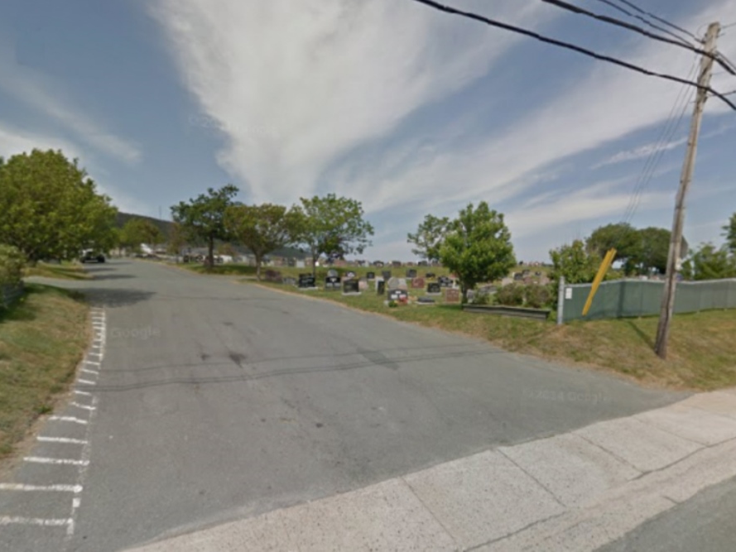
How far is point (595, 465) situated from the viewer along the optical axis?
370cm

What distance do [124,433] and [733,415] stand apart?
8.76 m

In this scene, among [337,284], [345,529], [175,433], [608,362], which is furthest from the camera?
[337,284]

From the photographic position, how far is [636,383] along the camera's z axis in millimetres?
6707

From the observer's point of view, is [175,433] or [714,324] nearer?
[175,433]

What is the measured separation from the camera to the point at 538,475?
350 centimetres

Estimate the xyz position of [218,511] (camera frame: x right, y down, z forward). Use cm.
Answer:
(-123, 197, 294)

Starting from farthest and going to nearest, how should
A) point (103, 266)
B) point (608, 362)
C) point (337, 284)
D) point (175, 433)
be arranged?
point (103, 266), point (337, 284), point (608, 362), point (175, 433)

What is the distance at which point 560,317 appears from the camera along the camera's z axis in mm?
9745

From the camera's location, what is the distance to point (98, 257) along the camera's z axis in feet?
157

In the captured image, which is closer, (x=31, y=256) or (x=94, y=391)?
(x=94, y=391)

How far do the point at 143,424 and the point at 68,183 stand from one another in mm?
13370

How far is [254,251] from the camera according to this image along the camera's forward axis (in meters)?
30.5

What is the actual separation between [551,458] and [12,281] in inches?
496

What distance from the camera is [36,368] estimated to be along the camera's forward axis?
5.83 metres

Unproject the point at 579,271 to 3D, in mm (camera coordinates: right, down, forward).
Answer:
(6967, -137, 11028)

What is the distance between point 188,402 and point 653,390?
26.8ft

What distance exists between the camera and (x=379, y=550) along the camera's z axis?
8.41 ft

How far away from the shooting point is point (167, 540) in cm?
262

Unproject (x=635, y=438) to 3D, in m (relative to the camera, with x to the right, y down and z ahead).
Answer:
(3.49, 2.11, 4.36)

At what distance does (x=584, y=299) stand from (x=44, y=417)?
11833mm

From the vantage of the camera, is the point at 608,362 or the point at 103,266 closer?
the point at 608,362

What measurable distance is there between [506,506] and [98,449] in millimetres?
4217
